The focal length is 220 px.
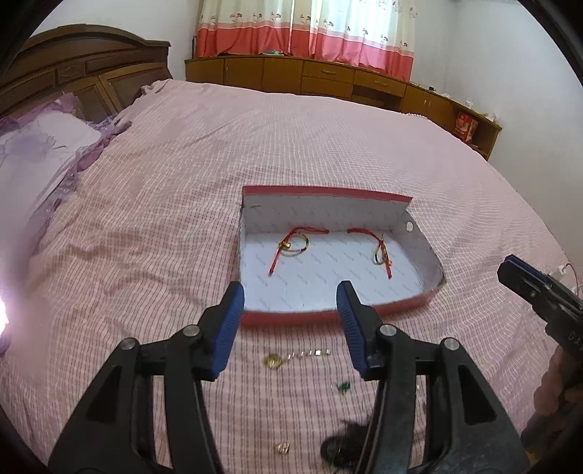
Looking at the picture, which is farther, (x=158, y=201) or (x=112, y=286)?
(x=158, y=201)

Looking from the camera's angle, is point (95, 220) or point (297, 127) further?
point (297, 127)

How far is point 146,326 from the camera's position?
0.203 metres

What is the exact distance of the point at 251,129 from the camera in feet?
2.124

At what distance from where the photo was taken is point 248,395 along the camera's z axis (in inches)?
6.98

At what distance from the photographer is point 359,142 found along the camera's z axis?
0.662m

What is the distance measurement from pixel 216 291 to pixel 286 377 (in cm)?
13.2

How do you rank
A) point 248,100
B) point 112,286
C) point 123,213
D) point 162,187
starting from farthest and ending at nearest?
point 248,100 > point 162,187 > point 123,213 > point 112,286

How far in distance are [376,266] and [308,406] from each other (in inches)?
8.81

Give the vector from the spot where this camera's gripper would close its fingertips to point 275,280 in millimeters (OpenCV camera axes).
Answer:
(-17, 27, 159)

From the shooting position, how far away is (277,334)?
23.4 cm

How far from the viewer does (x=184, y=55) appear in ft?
4.819

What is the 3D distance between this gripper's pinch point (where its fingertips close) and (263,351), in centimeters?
13.0

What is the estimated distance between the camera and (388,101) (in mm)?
1957

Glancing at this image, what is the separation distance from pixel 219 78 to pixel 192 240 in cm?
209.2

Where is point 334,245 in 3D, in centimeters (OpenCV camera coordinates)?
(7.2, 2.0, 34.8)

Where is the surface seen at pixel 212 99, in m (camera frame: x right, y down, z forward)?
(-0.347, -0.608, 0.849)

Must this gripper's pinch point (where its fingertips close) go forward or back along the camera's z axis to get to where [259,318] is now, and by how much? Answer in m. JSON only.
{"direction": "forward", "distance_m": 0.087}

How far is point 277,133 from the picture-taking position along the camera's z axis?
0.640 meters

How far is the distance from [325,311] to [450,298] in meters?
0.233

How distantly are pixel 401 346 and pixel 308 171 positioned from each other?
0.457m

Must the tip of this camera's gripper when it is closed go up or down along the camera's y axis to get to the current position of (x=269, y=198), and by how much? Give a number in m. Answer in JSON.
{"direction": "up", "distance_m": 0.083}

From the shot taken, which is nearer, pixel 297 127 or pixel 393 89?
pixel 297 127

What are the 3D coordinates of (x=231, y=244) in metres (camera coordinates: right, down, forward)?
(-0.083, 0.016, 0.317)

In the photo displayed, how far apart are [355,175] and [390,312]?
0.347 metres

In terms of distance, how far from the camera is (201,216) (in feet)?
1.127

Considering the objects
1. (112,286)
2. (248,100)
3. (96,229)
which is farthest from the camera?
(248,100)
